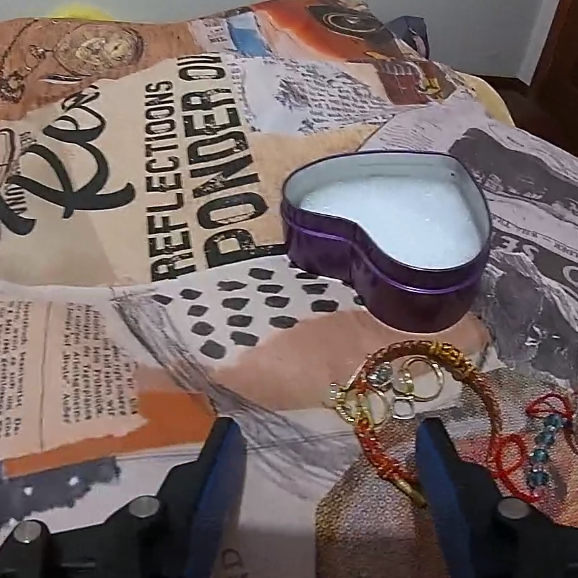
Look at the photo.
Would it be wrong to say the part of the purple heart-shaped tin near column 397, row 225 is in the left half of the picture?
A: yes B: no
A: yes
Hooking the purple heart-shaped tin near column 397, row 225 and towing it rightward across the picture would take it which way, toward the centre or away from the centre?
A: toward the centre B: away from the centre
B: away from the centre
